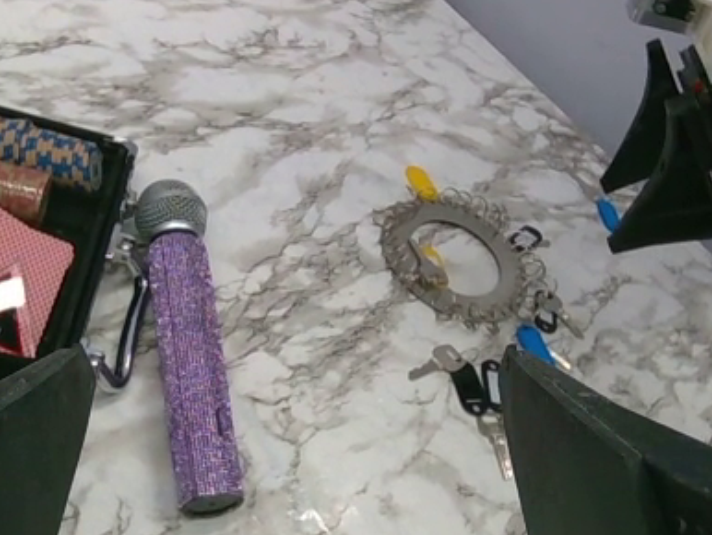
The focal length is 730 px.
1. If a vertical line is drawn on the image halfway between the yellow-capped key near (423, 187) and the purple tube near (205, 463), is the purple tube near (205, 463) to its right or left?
Left
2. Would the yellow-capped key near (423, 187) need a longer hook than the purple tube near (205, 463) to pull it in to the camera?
Yes
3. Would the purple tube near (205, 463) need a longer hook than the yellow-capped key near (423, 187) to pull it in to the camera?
No
